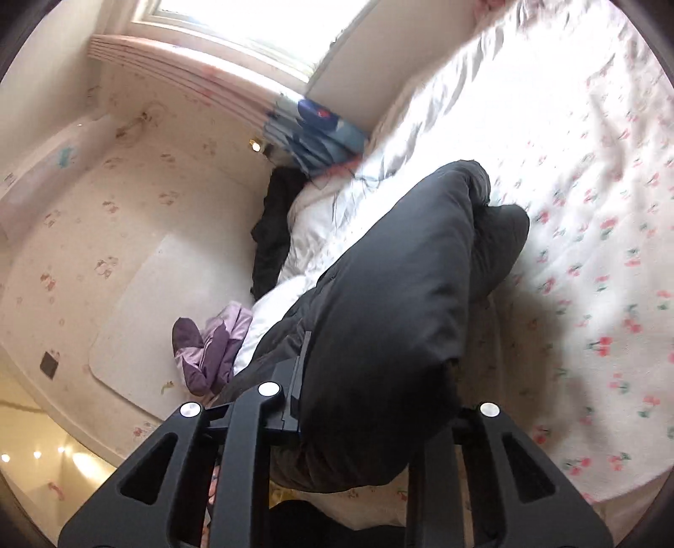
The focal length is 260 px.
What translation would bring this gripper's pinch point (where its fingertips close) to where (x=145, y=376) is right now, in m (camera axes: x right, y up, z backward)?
(-0.698, -0.331, -0.589)

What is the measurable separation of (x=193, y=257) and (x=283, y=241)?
45.3 cm

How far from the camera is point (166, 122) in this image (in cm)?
125.0

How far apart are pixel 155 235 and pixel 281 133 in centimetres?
78.1

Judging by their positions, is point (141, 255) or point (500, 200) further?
point (141, 255)

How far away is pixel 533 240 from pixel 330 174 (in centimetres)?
99.8

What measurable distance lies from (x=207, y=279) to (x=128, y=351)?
0.505 metres

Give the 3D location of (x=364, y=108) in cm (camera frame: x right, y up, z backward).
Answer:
(13.2, 75.4, -98.4)

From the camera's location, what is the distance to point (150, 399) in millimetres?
684

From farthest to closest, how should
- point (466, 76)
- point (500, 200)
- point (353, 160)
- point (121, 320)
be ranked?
point (353, 160), point (121, 320), point (466, 76), point (500, 200)

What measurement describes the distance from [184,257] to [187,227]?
19.3 cm

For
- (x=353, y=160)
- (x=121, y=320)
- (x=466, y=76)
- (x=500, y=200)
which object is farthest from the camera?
(x=353, y=160)

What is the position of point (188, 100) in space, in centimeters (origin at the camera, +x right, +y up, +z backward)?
(-91.3, 109.8, -114.6)

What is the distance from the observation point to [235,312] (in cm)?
81.7

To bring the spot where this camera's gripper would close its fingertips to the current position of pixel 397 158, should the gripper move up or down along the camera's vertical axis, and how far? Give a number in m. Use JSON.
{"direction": "up", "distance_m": 0.416}

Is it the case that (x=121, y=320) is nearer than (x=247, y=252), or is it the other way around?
(x=121, y=320)

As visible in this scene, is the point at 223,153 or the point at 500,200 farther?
the point at 223,153

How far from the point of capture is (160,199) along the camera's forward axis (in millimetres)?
1144

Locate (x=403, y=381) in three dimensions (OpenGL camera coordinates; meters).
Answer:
(0.018, -0.028, -0.064)

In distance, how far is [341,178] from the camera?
105.8 centimetres

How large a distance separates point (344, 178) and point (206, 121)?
1.029 metres

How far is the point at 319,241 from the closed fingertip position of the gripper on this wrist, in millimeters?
868

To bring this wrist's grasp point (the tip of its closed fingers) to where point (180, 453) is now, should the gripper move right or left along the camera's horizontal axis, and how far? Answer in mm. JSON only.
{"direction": "left", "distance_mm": 45}

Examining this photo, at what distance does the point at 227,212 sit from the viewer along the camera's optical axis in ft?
4.475

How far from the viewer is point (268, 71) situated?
3.331 feet

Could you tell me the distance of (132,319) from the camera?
79.2 cm

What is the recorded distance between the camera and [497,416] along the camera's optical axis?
6.4cm
